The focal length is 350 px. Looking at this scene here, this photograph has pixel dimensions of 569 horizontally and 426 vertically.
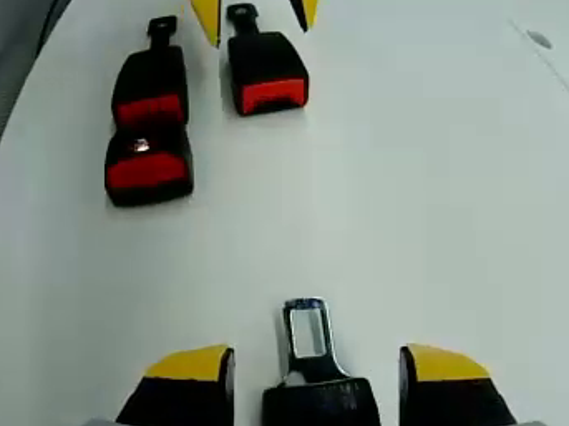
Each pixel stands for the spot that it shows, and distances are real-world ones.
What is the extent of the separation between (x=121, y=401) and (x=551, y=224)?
298 mm

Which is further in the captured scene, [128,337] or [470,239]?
[470,239]

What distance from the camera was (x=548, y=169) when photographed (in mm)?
235

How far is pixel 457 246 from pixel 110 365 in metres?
0.21

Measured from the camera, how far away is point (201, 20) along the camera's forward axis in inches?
7.80

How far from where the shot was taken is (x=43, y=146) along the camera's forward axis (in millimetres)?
217

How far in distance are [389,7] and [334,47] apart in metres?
0.12

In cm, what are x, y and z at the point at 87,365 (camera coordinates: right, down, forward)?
(-10.2, 7.9, 14.9)

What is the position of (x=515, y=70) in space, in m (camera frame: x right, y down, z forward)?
(0.253, -0.157, 0.304)

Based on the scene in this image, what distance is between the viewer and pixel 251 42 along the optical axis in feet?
0.77

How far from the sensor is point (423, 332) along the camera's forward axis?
0.552 ft

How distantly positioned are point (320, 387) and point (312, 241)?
81mm

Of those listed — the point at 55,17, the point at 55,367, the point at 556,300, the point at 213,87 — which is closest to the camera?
the point at 55,367

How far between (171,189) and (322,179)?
0.09 m

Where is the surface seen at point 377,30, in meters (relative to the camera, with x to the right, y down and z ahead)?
(0.090, -0.180, 0.305)

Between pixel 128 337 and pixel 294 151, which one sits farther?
pixel 294 151

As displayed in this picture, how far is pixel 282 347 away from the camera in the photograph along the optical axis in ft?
0.53

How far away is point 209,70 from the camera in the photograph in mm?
260

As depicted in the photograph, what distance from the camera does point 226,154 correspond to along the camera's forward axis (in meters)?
0.22

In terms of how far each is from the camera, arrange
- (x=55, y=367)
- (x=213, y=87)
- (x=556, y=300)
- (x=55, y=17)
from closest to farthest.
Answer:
(x=55, y=367) → (x=556, y=300) → (x=213, y=87) → (x=55, y=17)

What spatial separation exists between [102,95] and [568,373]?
1.286ft

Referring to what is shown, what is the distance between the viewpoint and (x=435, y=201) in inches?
8.28

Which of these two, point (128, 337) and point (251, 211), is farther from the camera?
point (251, 211)
